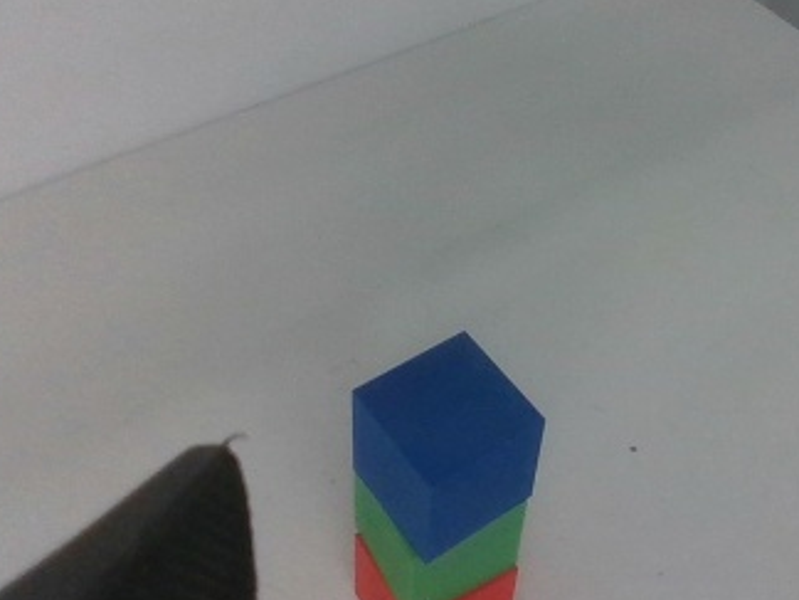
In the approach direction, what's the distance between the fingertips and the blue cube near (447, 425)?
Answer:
around 238 millimeters
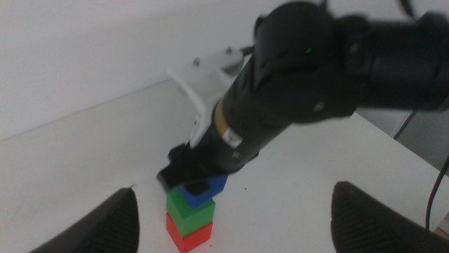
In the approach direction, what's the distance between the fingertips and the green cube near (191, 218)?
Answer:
around 240 millimeters
